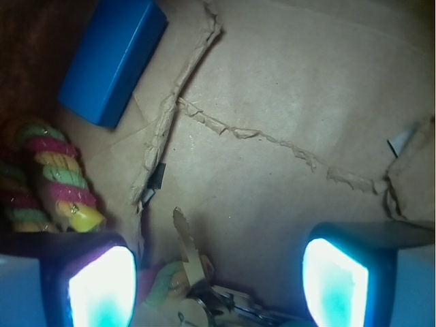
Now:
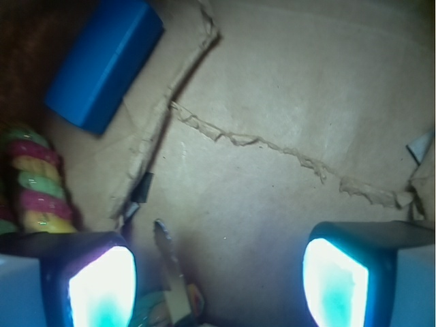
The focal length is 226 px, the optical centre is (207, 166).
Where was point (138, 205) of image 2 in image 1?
[154, 191]
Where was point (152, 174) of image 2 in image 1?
[164, 164]
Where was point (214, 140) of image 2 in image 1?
[219, 134]
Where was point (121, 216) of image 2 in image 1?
[140, 202]
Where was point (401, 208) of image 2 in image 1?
[377, 193]
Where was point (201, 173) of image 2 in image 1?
[208, 163]
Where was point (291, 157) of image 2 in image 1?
[286, 149]
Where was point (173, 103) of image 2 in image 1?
[180, 99]
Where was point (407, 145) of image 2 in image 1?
[387, 140]
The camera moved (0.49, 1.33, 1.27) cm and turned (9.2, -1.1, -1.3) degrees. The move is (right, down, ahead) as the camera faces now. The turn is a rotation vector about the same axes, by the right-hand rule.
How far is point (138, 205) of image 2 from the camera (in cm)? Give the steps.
In image 1: (154, 191)
Lens distortion: small
Corrected for the turn = (154, 191) rotated by (-9.2, 1.1, 1.3) degrees = (156, 227)
Disparity in y = 227 - 205 = 22 px
Pixels from centre = 227 - 166 = 61 px
Depth = (focal length * move down - pixels from centre * move ahead) / disparity = (226 * 1.33 - 61 * 1.27) / 22 = (300.58 - 77.47) / 22 = 223.11 / 22 = 10.1 cm
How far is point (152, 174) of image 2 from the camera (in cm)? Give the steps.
In image 1: (164, 164)
Lens distortion: small
Corrected for the turn = (164, 164) rotated by (-9.2, 1.1, 1.3) degrees = (168, 200)
Disparity in y = 200 - 174 = 26 px
Pixels from centre = 200 - 166 = 34 px
Depth = (focal length * move down - pixels from centre * move ahead) / disparity = (226 * 1.33 - 34 * 1.27) / 26 = (300.58 - 43.18) / 26 = 257.4 / 26 = 9.9 cm
